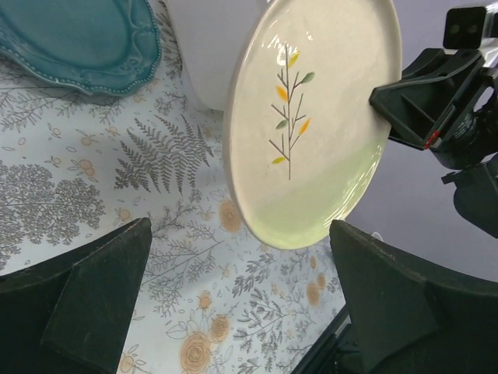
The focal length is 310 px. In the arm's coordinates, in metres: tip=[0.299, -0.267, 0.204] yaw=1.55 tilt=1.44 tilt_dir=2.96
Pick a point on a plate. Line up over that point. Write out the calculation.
Plate: at (305, 138)
Going straight down, the gripper lands at: (79, 277)
Error right in the picture: about 0.063 m
Error up in the picture: about 0.085 m
Picture right, in the arm's axes = (cos(yaw), sin(yaw)) = (cos(1.55), sin(1.55)) = (0.021, 1.000)
Picture up, in the arm's axes = (-sin(yaw), cos(yaw)) = (-1.000, 0.021)
Move = error right * picture right + error up * picture up = 0.063 * (0.021, 1.000) + 0.085 * (-1.000, 0.021) = (-0.084, 0.065) m
New position = tip + move = (0.299, -0.267) + (-0.084, 0.065) = (0.215, -0.202) m
Distance to move = sqrt((-0.084)^2 + 0.065^2) = 0.106 m
Lined up before the move (within 0.02 m)? 0.106 >= 0.02, so no
